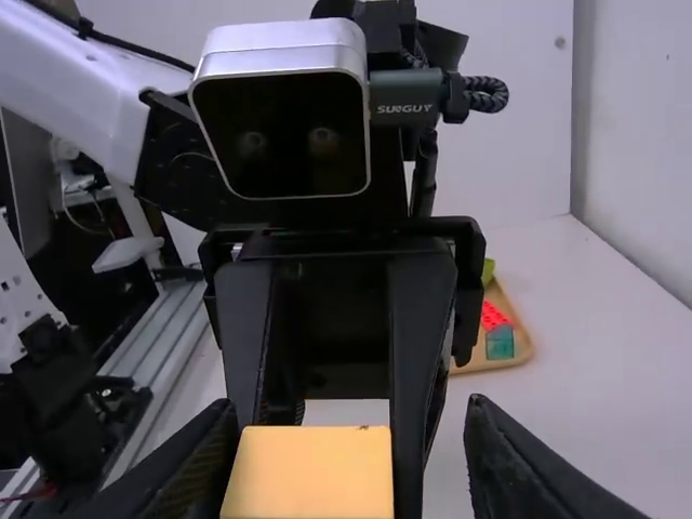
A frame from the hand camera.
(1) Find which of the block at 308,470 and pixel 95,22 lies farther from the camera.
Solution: Pixel 95,22
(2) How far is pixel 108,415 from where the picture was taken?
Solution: Approximately 49.5 cm
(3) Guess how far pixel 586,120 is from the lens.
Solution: Approximately 73.4 cm
